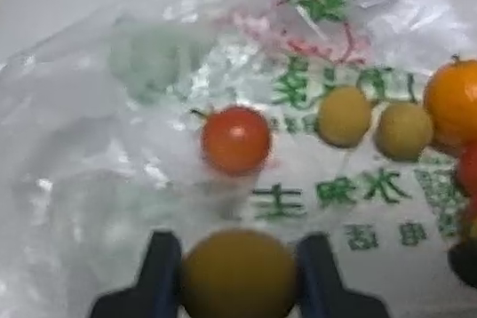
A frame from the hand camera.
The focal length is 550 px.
Does the small yellow-brown fruit @ (236, 277) fail to be farther from the camera than the orange @ (468, 100)? -> yes
In the camera image, which one lacks the other on its left side: the small yellow-brown fruit @ (236, 277) or the orange @ (468, 100)? -> the small yellow-brown fruit
If the gripper always grabs whichever remaining object is closest to the camera, would it grab the small yellow-brown fruit @ (236, 277) later than the red tomato @ (236, 140)? -> no
If one person said the orange @ (468, 100) is left of the red tomato @ (236, 140) and another said the red tomato @ (236, 140) is left of the orange @ (468, 100), which claim would be wrong, the first claim or the second claim? -> the first claim
